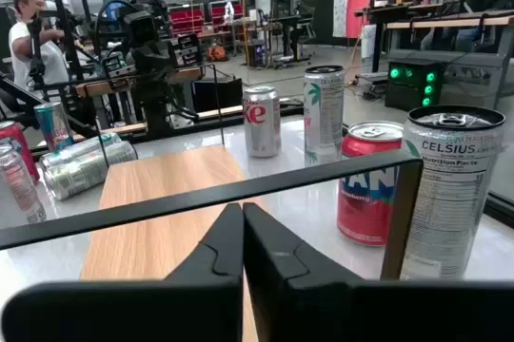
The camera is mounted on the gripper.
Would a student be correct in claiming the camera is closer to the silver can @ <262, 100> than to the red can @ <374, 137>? no
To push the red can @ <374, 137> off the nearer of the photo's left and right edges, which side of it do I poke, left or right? left
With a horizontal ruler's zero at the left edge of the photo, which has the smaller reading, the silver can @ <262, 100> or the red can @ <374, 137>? the silver can
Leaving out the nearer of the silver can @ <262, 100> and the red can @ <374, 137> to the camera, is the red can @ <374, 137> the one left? no
